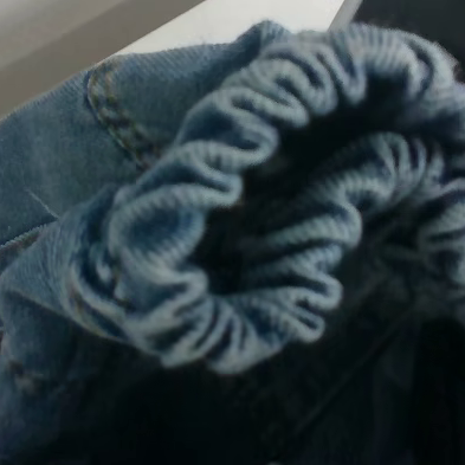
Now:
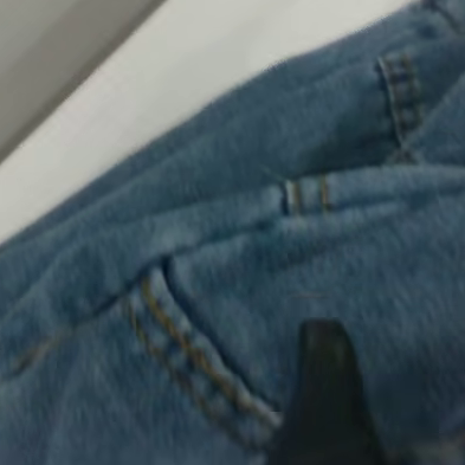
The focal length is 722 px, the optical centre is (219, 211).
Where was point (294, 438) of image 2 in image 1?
on the gripper
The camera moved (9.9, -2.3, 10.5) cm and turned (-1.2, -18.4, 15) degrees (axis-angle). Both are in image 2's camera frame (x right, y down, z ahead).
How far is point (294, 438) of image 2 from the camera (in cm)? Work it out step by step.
Match in image 1: it moves with the camera, so can't triangulate
Depth by eye ~ 9.0 cm
